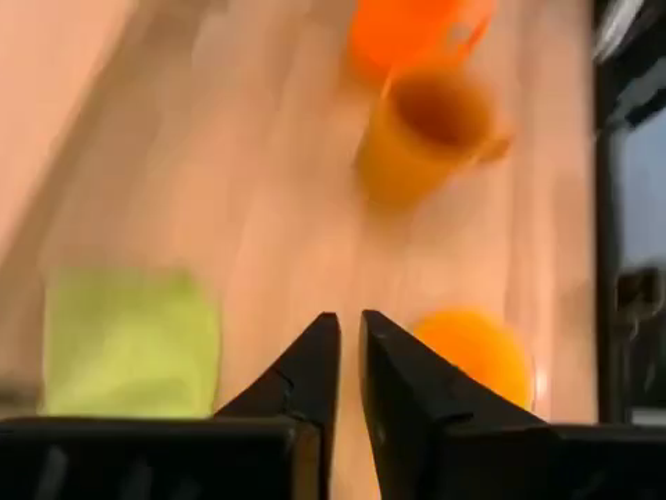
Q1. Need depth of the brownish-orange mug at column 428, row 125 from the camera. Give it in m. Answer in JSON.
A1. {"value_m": 0.396}

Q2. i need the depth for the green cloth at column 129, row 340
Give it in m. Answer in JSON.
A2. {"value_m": 0.276}

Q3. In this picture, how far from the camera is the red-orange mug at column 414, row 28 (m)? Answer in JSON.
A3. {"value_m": 0.396}

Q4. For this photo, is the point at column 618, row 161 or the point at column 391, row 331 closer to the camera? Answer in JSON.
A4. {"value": "point at column 391, row 331"}

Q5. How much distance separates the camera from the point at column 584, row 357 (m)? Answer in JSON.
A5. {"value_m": 0.404}

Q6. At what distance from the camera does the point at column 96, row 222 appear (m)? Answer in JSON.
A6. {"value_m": 0.333}

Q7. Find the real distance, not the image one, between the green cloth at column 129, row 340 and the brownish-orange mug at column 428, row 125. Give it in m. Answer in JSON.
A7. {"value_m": 0.293}

